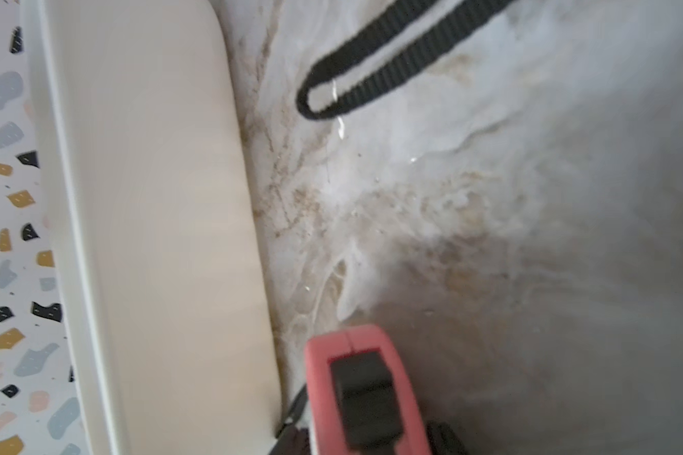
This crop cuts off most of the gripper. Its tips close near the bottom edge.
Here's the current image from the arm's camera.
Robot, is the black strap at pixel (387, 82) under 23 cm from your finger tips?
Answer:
yes
